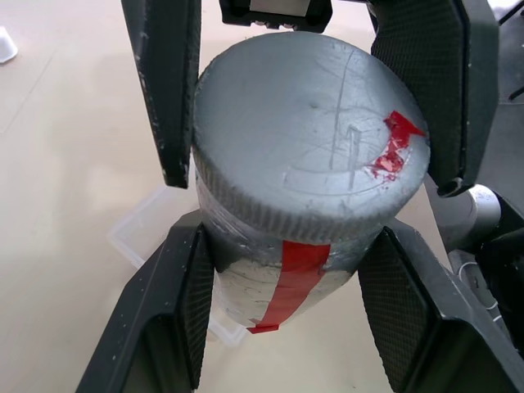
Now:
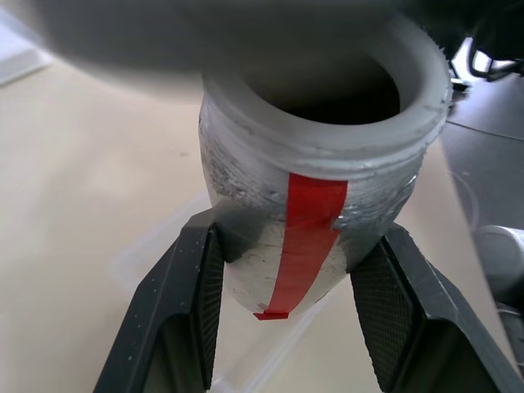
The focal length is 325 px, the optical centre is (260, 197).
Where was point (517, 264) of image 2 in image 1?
[472, 214]
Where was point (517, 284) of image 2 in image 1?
[473, 234]
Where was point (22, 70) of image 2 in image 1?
out of view
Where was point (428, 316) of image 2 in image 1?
on the gripper
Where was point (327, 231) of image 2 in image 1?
on the gripper
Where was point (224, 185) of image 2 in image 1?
moved
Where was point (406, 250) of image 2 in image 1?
on the gripper
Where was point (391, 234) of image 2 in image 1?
on the gripper
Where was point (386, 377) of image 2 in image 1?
on the gripper
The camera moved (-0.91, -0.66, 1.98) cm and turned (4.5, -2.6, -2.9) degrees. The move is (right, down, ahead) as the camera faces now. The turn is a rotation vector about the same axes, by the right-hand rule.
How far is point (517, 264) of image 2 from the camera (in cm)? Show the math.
Match in image 1: (472, 214)
Lens distortion: too large to triangulate
Depth by eye: about 32.1 cm
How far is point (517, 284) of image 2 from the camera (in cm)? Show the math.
Match in image 1: (473, 234)
Lens distortion: too large to triangulate
Depth by eye: about 32.3 cm
